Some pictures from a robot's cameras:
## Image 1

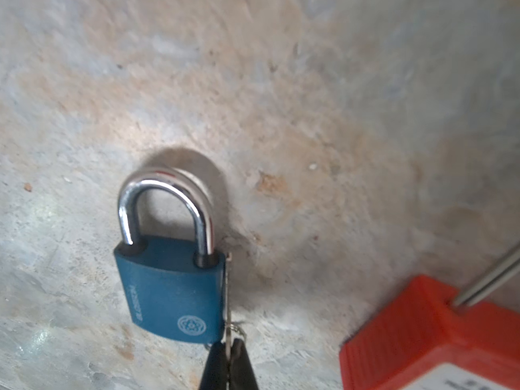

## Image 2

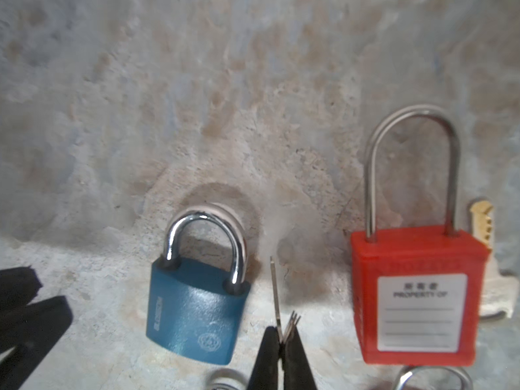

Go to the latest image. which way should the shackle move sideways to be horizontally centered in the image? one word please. left
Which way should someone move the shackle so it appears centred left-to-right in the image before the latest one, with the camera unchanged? right
